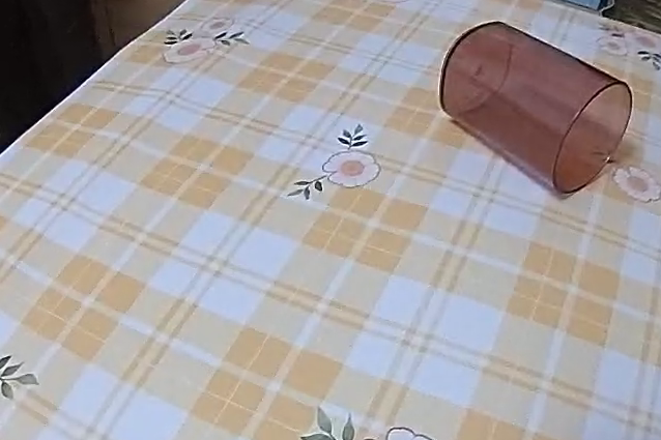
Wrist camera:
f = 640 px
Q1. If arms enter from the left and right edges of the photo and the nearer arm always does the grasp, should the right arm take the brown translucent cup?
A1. Yes

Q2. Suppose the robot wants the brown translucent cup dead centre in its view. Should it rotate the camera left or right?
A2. Right

